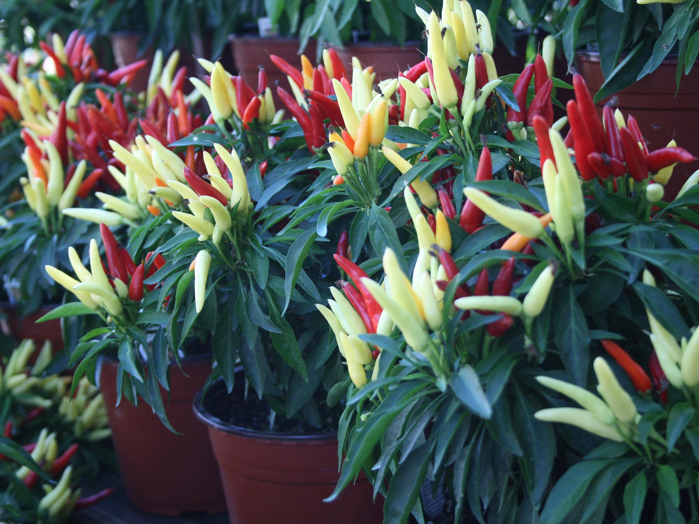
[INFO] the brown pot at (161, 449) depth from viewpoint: 86 cm.
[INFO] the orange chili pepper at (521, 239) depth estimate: 52 cm.
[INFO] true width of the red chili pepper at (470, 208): 1 cm.
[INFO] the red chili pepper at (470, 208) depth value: 54 cm.
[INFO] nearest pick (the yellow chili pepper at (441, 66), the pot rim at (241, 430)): The yellow chili pepper.
